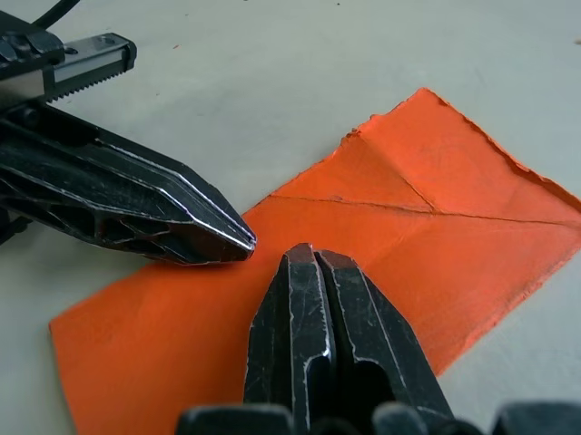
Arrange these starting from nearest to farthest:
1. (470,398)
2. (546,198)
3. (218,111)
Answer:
1. (470,398)
2. (546,198)
3. (218,111)

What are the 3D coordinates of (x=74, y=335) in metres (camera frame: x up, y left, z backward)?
(-0.035, 0.064, -0.102)

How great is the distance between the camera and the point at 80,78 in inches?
4.59

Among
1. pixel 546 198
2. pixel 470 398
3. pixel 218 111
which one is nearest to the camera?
pixel 470 398

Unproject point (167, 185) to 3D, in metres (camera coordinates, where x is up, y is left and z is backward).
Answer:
(0.008, 0.034, -0.095)

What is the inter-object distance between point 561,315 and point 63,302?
5.77 inches

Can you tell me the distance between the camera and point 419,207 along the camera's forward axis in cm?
11.2

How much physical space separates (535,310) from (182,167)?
0.343ft

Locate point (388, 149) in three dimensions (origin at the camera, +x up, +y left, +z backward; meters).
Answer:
(0.024, -0.034, -0.128)

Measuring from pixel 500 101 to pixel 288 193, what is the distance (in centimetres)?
9.2

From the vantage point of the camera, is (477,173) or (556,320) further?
(477,173)

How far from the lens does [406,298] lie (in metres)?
0.100

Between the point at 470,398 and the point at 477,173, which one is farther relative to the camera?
the point at 477,173

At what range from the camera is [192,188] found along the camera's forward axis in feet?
0.326

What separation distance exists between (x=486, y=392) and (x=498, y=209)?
2.14 inches

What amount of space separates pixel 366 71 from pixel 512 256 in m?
0.104

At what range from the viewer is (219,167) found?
0.140m

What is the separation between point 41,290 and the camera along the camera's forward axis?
0.379 ft

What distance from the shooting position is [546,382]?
3.37 inches

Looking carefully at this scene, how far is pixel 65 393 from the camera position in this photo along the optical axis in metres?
0.093

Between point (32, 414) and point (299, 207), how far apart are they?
9.6cm

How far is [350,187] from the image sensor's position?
123mm
